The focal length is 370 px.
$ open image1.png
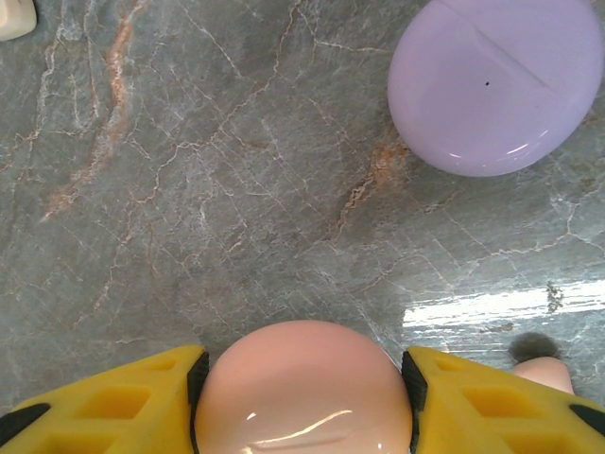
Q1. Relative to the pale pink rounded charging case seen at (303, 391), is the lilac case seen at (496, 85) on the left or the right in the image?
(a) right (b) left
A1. (a)

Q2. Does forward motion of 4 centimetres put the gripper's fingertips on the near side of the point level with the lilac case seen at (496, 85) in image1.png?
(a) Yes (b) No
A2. (b)

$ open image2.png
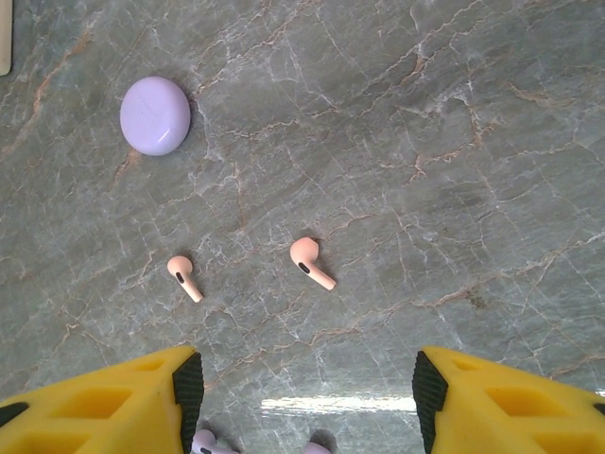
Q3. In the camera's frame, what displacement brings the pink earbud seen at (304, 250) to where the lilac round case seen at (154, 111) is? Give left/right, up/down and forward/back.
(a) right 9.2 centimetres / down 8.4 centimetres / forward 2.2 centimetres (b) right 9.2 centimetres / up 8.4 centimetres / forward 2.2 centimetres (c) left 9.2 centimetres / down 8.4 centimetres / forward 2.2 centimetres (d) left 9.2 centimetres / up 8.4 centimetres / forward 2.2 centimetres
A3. (d)

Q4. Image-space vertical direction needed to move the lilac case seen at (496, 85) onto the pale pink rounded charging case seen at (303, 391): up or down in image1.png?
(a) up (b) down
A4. (b)

